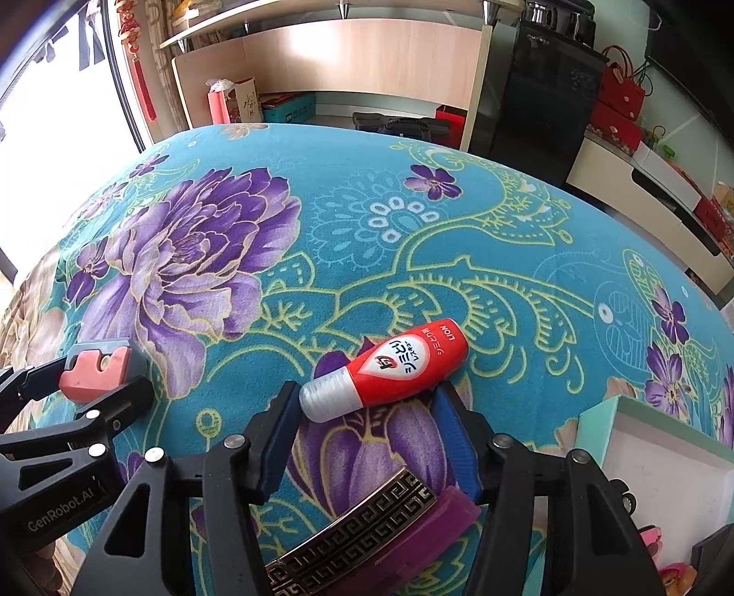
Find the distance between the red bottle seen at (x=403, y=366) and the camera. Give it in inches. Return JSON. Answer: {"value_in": 4.3}
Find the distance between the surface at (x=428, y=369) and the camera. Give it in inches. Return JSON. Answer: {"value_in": 4.4}
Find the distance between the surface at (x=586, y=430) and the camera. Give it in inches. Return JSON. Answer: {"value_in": 3.8}
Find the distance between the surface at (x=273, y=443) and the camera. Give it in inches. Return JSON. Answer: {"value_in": 3.0}
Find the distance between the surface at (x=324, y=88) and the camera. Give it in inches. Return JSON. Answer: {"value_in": 40.5}
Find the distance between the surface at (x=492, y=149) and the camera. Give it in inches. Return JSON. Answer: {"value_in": 34.4}
